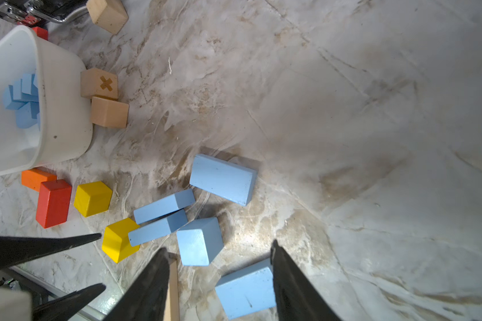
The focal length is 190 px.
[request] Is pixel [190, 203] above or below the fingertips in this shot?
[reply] above
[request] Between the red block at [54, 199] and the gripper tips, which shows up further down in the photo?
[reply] the gripper tips
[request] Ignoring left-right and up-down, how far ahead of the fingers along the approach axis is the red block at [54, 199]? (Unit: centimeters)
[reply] around 16.0 cm
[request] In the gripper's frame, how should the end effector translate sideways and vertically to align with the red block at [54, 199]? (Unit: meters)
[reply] left: 0.251 m and down: 0.106 m
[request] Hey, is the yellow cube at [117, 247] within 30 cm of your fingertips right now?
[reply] yep
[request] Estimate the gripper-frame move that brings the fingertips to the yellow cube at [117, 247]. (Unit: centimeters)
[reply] left: 11.7 cm, down: 10.2 cm and forward: 8.3 cm
